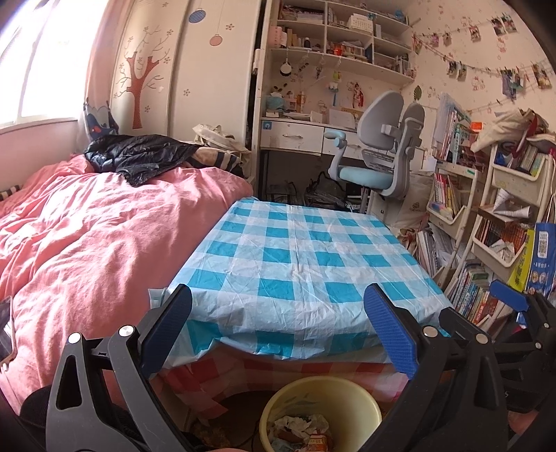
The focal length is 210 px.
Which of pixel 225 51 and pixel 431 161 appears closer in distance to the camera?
pixel 225 51

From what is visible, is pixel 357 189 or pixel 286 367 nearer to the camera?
pixel 286 367

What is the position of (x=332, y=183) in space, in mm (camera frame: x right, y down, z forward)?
(501, -384, 1863)

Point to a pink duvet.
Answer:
(86, 237)

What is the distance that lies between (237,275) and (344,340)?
0.20m

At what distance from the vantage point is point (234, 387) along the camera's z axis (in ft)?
1.20

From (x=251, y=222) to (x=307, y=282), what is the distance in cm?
27.7

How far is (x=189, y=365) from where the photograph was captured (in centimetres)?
27.3

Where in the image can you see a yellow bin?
(361, 403)

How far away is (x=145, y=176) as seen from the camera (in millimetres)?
646

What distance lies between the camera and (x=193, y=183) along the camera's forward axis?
675mm

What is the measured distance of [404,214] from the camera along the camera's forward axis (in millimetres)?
1071

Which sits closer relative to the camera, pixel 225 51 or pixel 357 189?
pixel 225 51

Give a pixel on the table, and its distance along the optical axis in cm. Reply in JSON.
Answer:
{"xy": [295, 257], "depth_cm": 42.5}

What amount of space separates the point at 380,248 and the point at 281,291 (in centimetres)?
30.5

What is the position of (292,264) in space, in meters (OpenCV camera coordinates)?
(0.030, 0.072, 0.402)

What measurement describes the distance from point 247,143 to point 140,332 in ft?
4.56

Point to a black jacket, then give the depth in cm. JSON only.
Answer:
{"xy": [135, 156], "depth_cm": 79.1}

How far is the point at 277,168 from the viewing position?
1910mm

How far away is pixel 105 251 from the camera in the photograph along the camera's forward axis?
277 mm

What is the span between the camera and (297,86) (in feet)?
5.24
